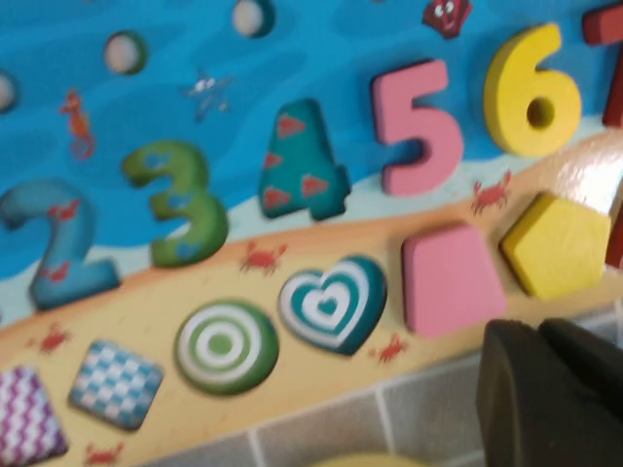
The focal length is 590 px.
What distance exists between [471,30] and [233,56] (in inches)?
2.93

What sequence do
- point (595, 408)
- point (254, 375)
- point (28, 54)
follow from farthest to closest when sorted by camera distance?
point (254, 375) → point (28, 54) → point (595, 408)

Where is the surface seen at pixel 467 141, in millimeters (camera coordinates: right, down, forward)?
(50, -32, 193)

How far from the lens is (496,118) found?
187mm

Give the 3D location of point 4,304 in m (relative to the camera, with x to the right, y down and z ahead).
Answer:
(-0.096, 0.020, 0.186)

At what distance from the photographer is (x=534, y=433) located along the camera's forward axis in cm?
7.1

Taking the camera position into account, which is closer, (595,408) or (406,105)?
(595,408)

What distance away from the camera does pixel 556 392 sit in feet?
0.271

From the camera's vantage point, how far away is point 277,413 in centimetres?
20.5

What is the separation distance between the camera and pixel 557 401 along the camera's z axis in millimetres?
80

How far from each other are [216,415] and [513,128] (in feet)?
0.446

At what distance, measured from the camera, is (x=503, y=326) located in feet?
0.363

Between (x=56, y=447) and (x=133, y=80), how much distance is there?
122mm

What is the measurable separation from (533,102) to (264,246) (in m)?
0.098

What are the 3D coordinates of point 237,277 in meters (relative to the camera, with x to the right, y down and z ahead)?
(-0.025, 0.013, 0.194)

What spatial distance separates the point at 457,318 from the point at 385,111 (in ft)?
0.241

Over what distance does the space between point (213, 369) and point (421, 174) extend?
0.309ft

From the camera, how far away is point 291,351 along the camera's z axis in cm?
20.2

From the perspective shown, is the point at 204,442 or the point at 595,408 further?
the point at 204,442

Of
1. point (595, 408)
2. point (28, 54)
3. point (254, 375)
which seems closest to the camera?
point (595, 408)

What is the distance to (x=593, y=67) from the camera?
0.637 feet

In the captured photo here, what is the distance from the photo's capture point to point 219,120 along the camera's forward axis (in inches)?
7.15
